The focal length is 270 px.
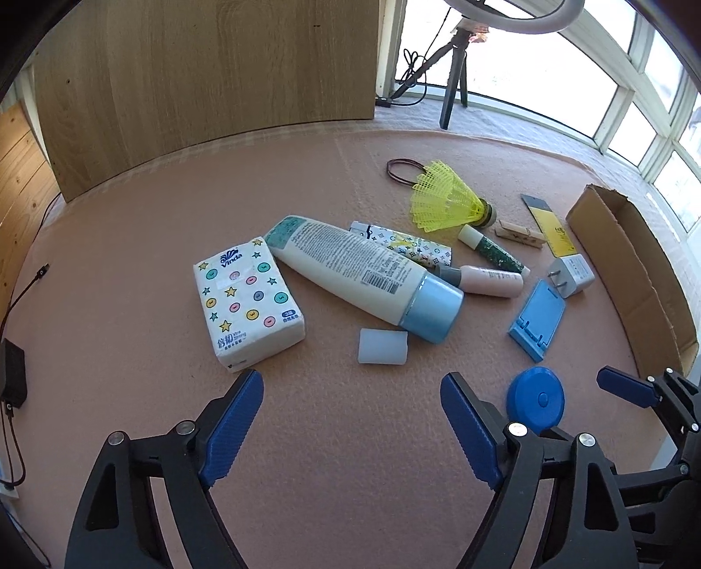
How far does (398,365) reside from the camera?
0.537 feet

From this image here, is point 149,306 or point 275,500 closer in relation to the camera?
point 275,500

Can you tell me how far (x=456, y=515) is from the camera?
11.5cm

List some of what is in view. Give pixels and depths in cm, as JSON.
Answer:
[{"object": "star-printed tissue pack", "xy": [248, 302], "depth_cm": 14.6}, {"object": "pink felt-covered table", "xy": [132, 228], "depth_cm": 21.0}]

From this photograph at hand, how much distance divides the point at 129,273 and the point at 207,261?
109mm

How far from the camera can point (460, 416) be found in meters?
0.089

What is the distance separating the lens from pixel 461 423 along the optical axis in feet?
0.288

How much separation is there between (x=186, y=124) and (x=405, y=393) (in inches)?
16.23

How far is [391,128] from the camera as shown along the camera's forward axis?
327 millimetres

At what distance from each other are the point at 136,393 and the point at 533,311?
0.309 metres

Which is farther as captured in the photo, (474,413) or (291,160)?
(291,160)

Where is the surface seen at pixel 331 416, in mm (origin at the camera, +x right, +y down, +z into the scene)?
(-12, 68, 146)

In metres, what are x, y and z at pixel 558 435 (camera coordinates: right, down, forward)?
(0.110, 0.073, 0.099)

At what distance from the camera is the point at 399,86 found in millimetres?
380

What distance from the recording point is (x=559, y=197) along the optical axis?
29.0cm

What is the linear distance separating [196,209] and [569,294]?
0.366 meters

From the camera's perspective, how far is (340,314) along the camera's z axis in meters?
0.178

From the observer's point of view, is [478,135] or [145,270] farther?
[478,135]
